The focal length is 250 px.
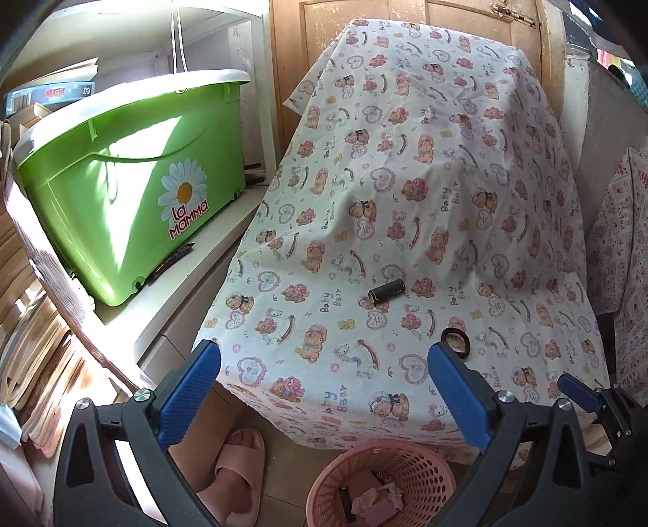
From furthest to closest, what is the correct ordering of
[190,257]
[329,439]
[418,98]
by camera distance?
[329,439], [190,257], [418,98]

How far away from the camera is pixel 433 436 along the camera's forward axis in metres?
0.221

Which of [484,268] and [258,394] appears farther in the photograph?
[484,268]

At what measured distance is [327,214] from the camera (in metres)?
0.338

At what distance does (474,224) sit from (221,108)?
1.466ft

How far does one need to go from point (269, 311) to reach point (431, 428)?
0.739 feet

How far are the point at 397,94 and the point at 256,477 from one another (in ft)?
2.608

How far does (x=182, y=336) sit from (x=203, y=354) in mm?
292

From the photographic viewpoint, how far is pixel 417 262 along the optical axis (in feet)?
1.026

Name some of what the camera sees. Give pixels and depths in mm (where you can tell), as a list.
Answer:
- pink slipper (239, 465): 400 mm
- teddy-bear cloth (405, 182): 283 mm
- dark ring (467, 342)
- green tub (134, 182): 237 mm
- black cylinder (386, 290): 300 mm
- pink mesh basket (324, 487)

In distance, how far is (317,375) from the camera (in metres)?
0.231

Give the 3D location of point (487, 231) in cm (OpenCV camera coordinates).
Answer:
(22.4, -5.3, 28.2)

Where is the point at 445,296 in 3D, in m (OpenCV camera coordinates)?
(0.164, 0.034, 0.301)

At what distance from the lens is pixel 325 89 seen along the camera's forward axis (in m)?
0.357

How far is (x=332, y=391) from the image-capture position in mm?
216

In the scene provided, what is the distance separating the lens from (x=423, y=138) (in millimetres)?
280

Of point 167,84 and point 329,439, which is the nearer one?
point 167,84

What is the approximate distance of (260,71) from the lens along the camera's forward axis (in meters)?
0.375
